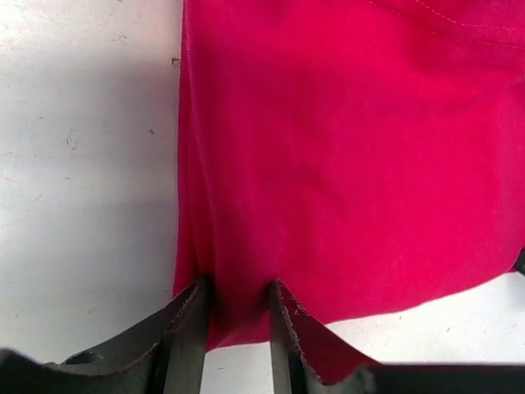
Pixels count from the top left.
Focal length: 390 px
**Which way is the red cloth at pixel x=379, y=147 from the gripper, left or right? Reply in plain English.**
Right, I think.

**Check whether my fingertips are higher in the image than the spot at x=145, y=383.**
Yes.

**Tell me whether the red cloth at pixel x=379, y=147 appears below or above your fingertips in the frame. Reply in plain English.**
The red cloth at pixel x=379, y=147 appears above the fingertips in the frame.

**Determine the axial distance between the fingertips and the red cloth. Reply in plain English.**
Something like 6.0 centimetres.

